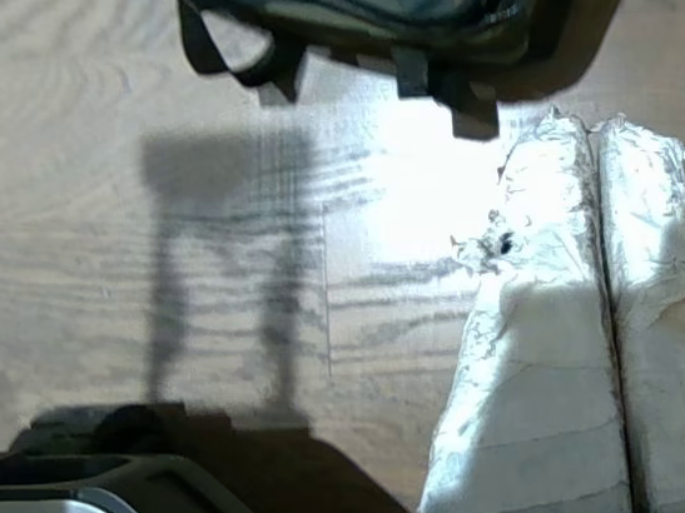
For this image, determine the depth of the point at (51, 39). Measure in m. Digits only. 0.70
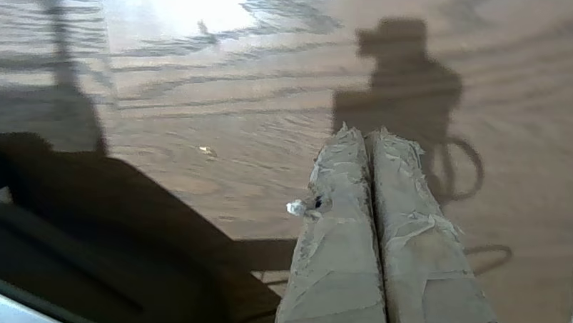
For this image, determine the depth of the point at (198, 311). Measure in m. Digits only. 0.48
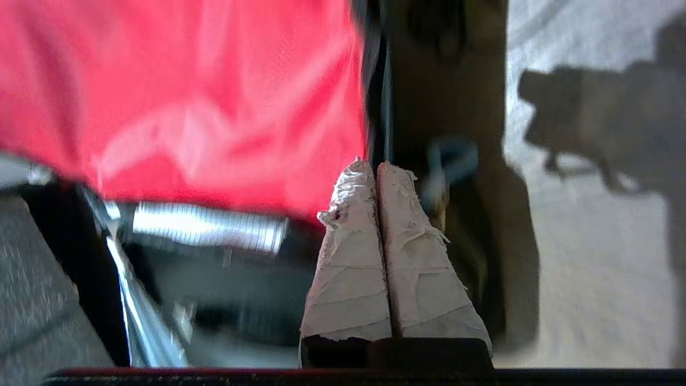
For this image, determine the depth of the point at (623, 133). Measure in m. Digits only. 0.22
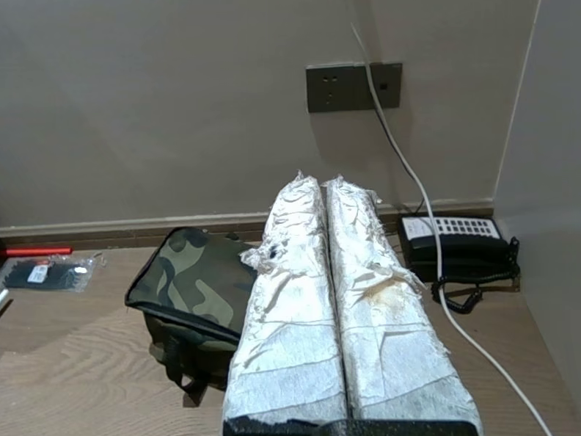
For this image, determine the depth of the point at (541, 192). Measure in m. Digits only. 0.84
